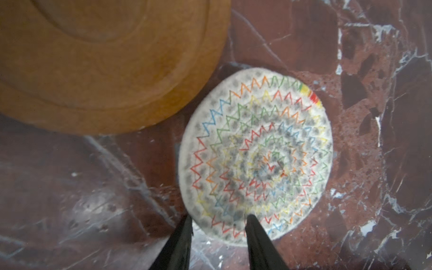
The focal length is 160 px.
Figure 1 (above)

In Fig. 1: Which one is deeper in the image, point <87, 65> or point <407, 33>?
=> Point <407, 33>.
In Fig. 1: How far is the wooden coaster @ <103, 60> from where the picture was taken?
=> About 6.5 centimeters.
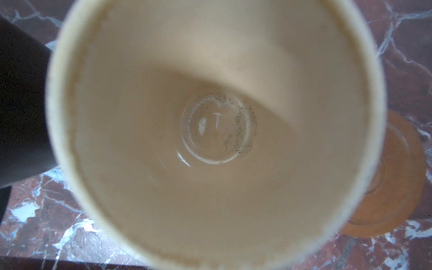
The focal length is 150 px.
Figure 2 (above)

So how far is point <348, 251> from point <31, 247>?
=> About 28.6 centimeters.
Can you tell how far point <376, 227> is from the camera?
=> About 13.6 centimeters.
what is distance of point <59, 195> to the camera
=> About 13.0 centimeters.
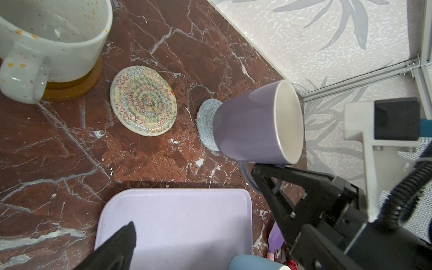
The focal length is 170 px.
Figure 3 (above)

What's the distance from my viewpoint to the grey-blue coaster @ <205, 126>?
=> About 35.6 centimeters.
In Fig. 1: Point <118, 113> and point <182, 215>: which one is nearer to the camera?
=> Point <118, 113>.
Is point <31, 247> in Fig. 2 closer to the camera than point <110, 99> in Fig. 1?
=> No.
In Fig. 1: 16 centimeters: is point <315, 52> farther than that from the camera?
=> No.
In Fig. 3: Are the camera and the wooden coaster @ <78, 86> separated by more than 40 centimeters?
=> No.
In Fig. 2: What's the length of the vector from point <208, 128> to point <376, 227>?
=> About 17.1 centimeters.
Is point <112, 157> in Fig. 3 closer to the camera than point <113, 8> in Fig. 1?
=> No.
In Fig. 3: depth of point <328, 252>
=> About 7.1 centimeters.
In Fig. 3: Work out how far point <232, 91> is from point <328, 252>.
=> About 40.1 centimeters.
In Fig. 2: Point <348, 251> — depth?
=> About 14.6 centimeters.
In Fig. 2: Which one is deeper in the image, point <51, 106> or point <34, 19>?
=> Point <34, 19>.
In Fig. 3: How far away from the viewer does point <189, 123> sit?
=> About 33.7 centimeters.
